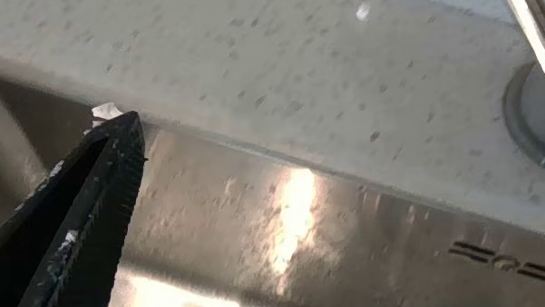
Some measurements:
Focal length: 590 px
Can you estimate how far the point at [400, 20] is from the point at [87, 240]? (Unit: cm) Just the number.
19.4
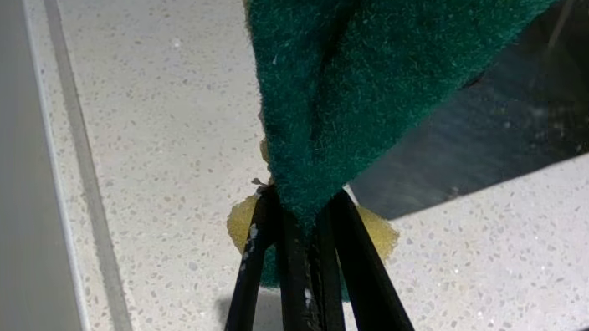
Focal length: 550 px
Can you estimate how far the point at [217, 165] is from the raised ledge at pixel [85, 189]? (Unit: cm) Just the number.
8.9
